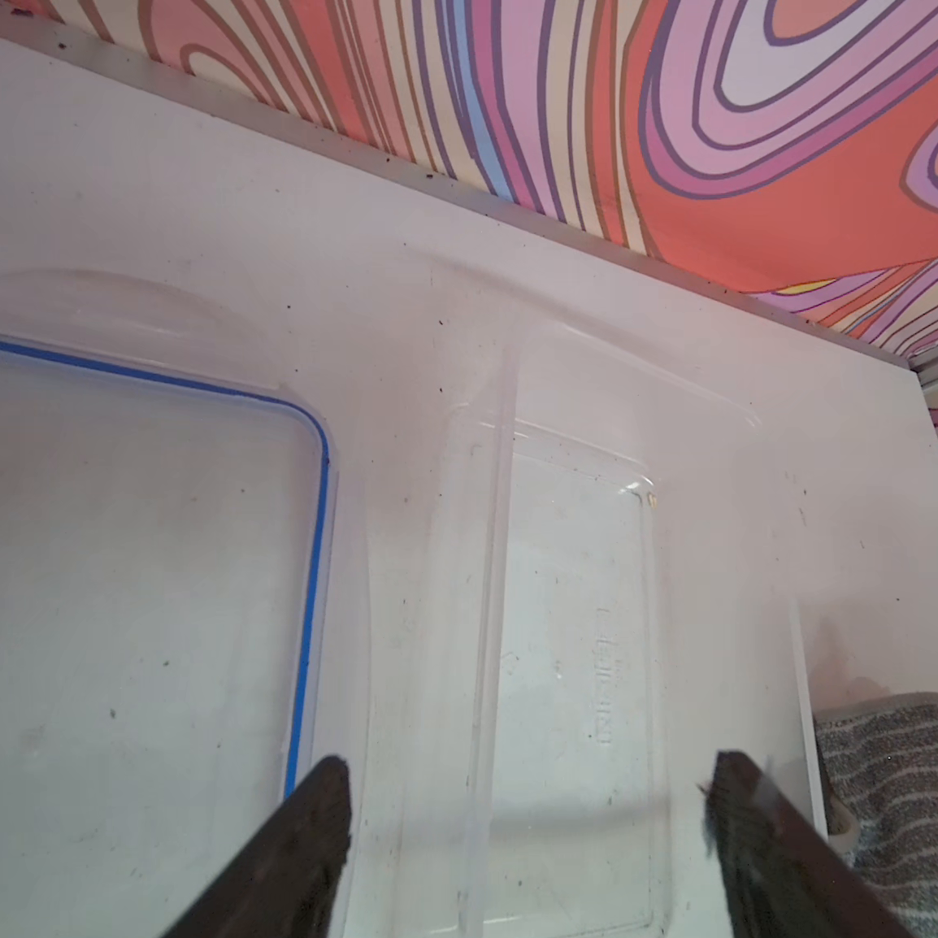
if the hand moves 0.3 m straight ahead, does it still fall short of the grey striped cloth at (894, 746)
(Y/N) N
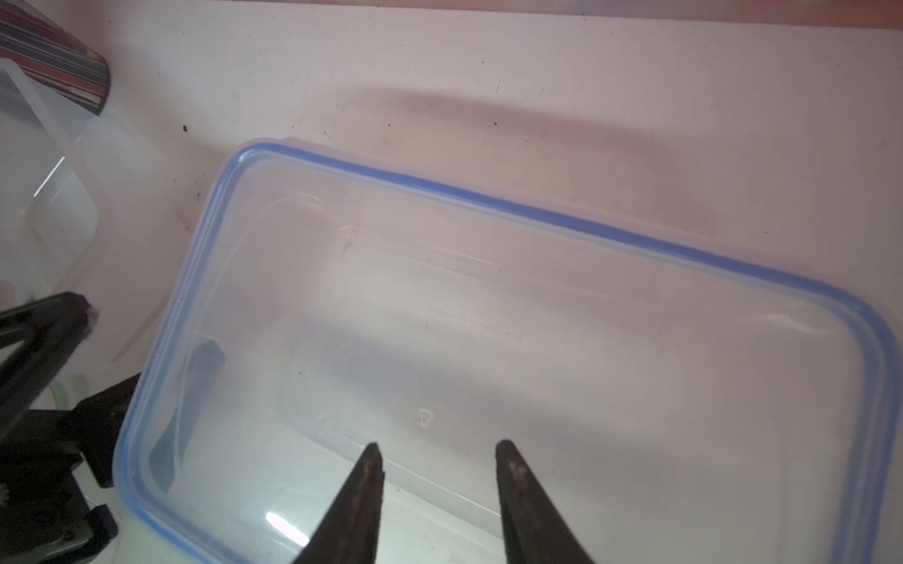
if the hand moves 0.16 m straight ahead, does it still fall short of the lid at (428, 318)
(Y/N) N
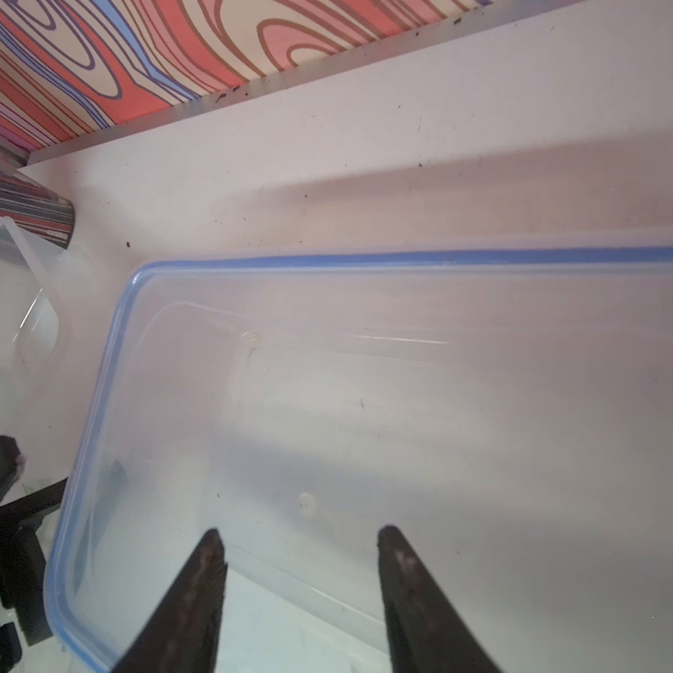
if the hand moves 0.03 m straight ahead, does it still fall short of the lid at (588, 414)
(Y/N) Y
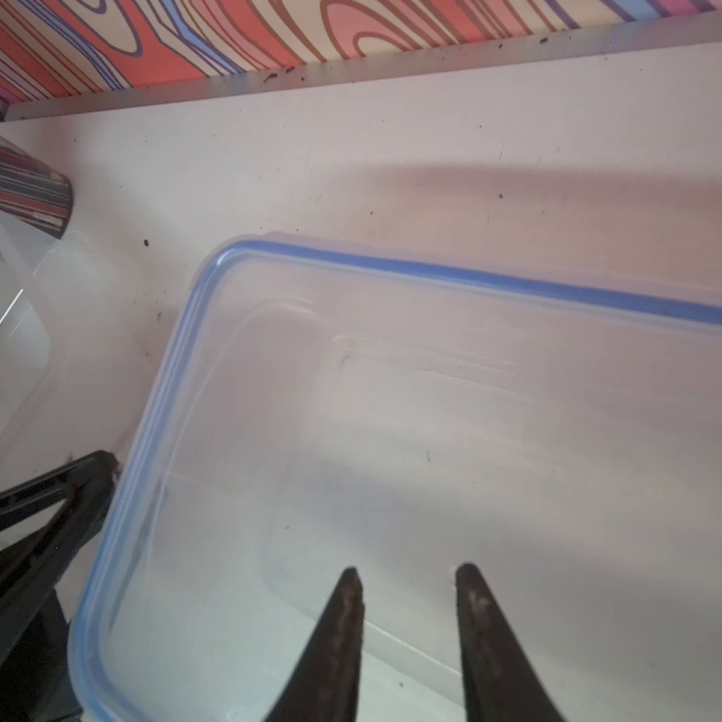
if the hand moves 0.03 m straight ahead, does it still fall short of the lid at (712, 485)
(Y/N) Y
